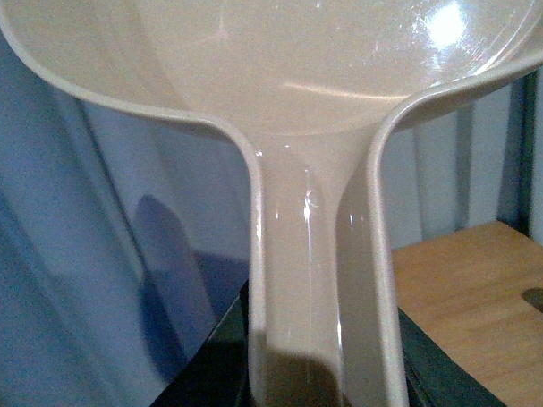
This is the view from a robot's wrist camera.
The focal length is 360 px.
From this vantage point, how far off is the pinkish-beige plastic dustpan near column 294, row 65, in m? 0.157 m
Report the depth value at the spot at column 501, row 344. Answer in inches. 17.3 in
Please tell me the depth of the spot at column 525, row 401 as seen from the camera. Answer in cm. 37.9 cm
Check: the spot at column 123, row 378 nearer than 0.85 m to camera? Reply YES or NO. YES
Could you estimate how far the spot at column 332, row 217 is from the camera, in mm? 89 mm
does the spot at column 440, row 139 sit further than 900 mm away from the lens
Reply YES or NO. NO
